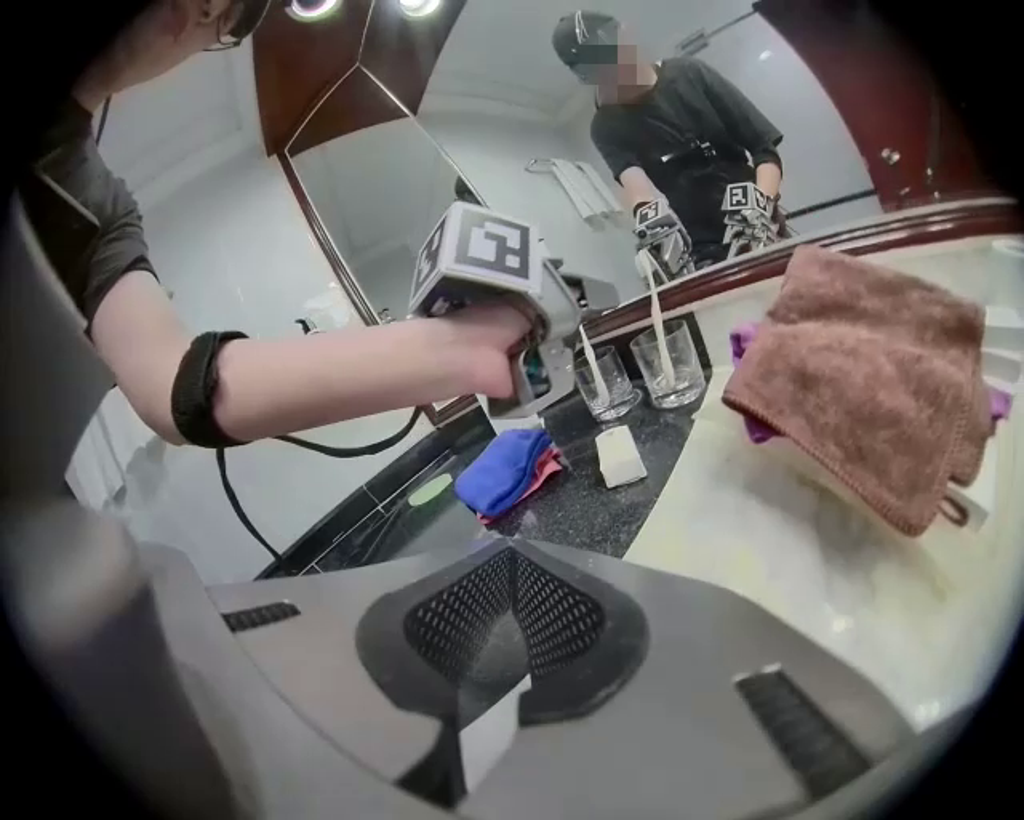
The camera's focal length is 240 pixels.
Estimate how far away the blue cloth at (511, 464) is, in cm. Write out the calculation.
Actual span: about 14.9 cm
Edges: (471, 507), (544, 430)
Span in pixels = sqrt((544 - 471)^2 + (507 - 430)^2) = 106 px
Distance from the camera = focal length * actual span / span in pixels = 240 * 14.9 / 106 = 33.7 cm
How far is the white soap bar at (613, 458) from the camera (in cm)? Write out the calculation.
Actual span: about 3.8 cm
Edges: (600, 464), (636, 450)
Span in pixels = sqrt((636 - 600)^2 + (464 - 450)^2) = 39 px
Distance from the camera = focal length * actual span / span in pixels = 240 * 3.8 / 39 = 23.4 cm
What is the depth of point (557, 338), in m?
0.18
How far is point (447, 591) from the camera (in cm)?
6.8
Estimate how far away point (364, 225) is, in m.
1.23
